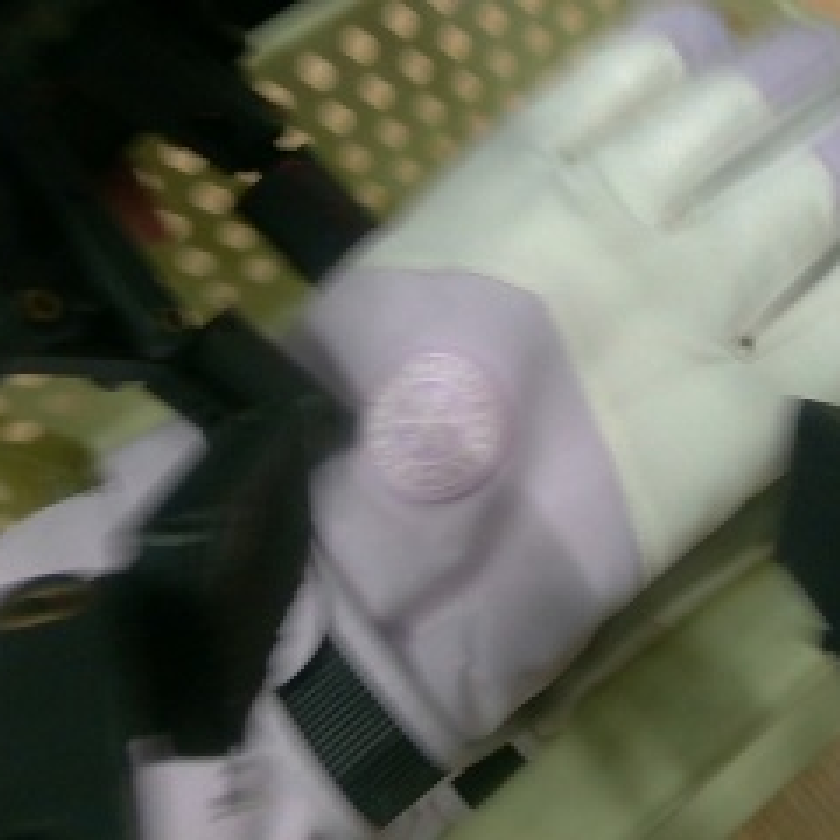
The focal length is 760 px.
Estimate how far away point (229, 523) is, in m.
0.070
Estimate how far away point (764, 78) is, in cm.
17.2
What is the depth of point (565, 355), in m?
0.149
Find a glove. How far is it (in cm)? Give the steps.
Position in the image: (645, 278)
Edge pixels: (336, 277), (643, 584)
Size in the image = √((643 − 336)² + (584 − 277)²) = 434 px
Actual size ≈ 9.5 cm
Depth = focal length × actual size / size in the image = 760 × 9.5 / 434 = 16.6 cm
